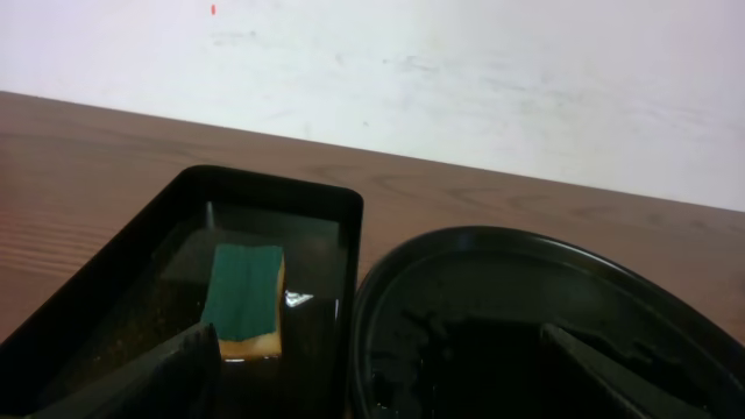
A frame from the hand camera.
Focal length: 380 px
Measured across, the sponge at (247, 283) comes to 51 mm.
